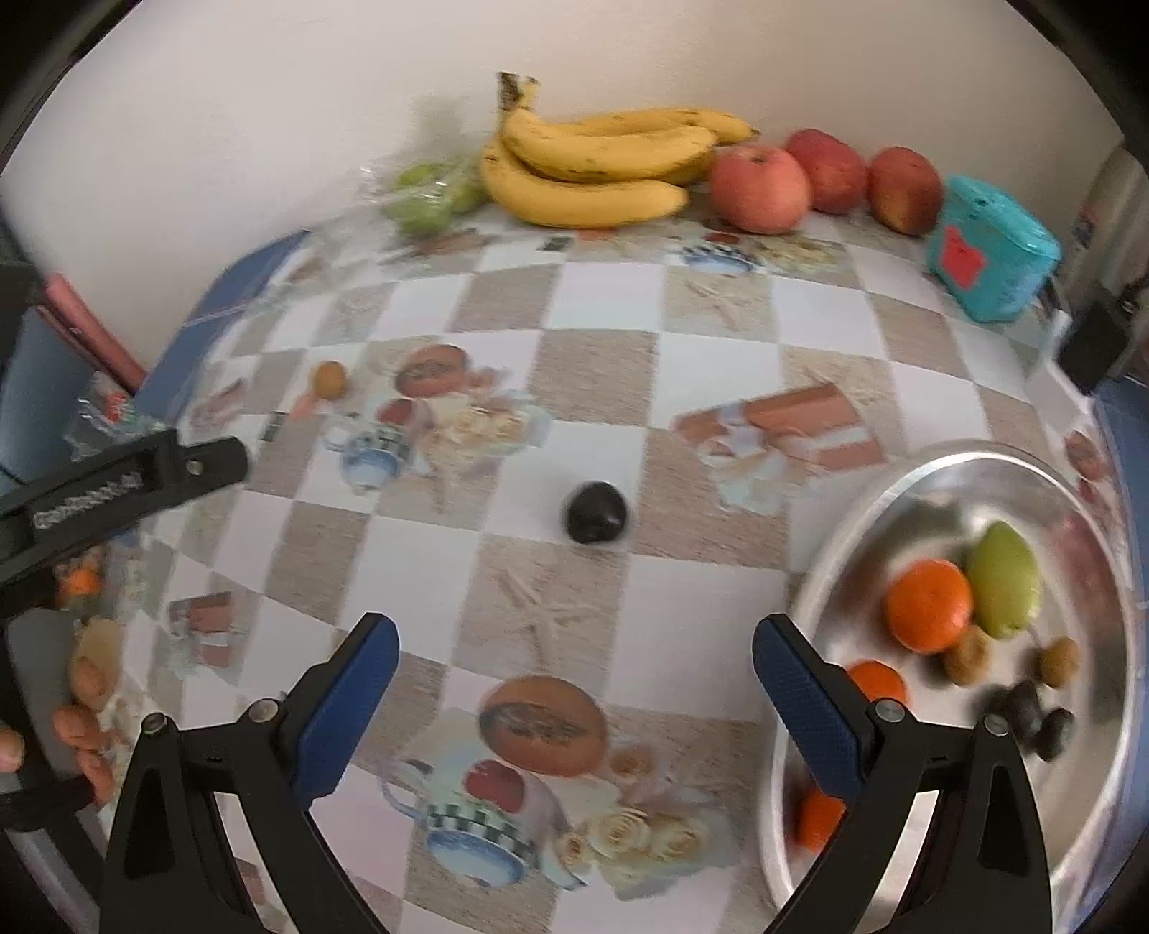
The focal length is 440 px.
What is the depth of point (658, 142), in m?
0.225
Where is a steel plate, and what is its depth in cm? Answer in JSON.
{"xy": [895, 527], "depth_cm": 14.1}
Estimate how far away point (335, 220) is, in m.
0.304
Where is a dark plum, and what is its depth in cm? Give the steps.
Position in the image: (594, 512)
Opposite edges: (562, 513), (630, 513)
Size in the image = 630 - 562 = 68 px
Real size ~ 2.7 cm
Distance = focal length * real size / size in the image = 440 * 2.7 / 68 = 17.5 cm
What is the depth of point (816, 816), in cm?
9.9
